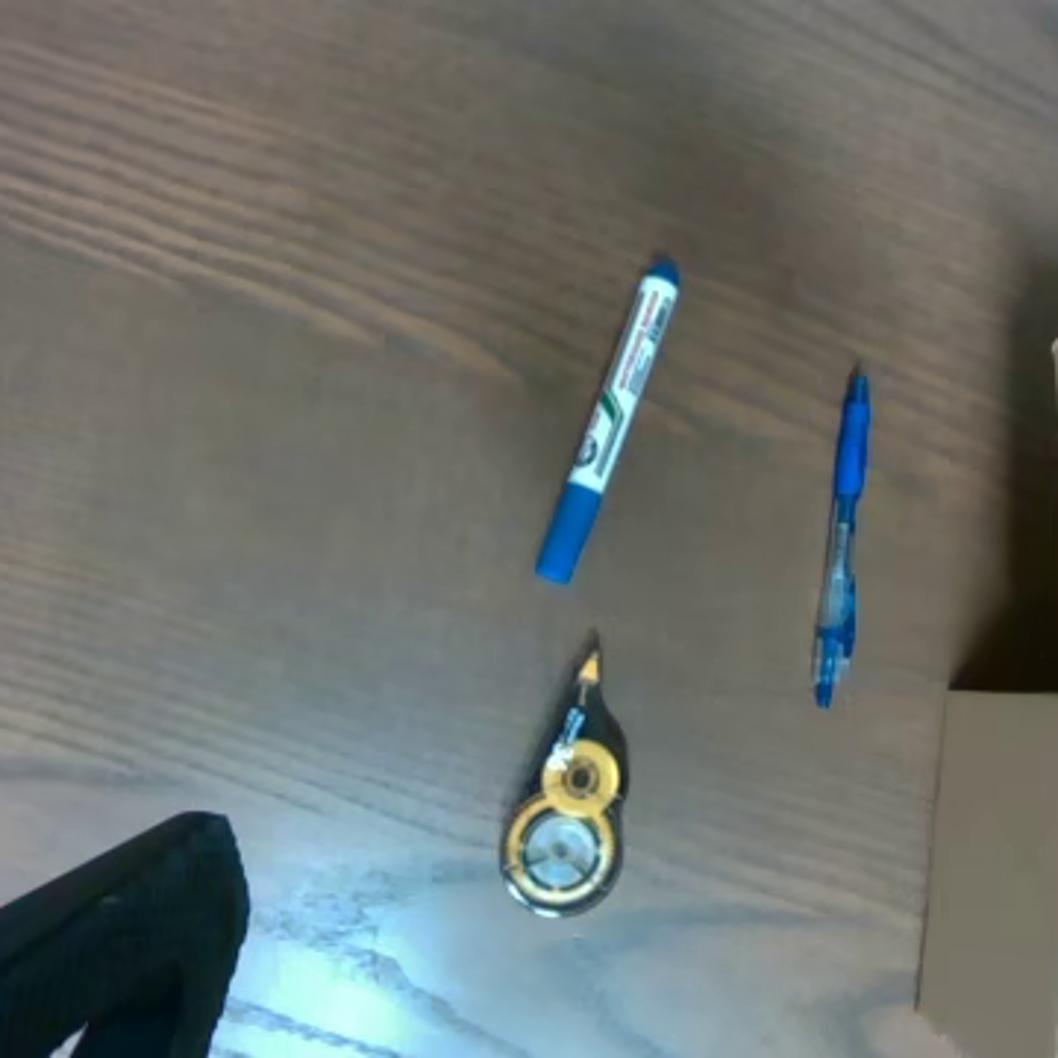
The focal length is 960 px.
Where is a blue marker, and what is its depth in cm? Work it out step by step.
Pixel: (612, 421)
Opposite edges: (550, 580), (670, 264)
Size in pixels = √((670 − 550)² + (580 − 264)²) = 338 px
True size ≈ 14.1 cm
Depth = focal length × true size ÷ size in pixels = 960 × 14.1 ÷ 338 = 40.0 cm
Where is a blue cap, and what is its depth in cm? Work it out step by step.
Pixel: (571, 518)
Opposite edges: (550, 576), (585, 489)
Size in pixels = √((585 − 550)² + (576 − 489)²) = 94 px
True size ≈ 3.7 cm
Depth = focal length × true size ÷ size in pixels = 960 × 3.7 ÷ 94 = 37.8 cm
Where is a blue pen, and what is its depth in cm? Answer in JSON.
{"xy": [853, 436], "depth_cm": 41.0}
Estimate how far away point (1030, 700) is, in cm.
34.8
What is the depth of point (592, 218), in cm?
40.6
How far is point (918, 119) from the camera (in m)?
0.442
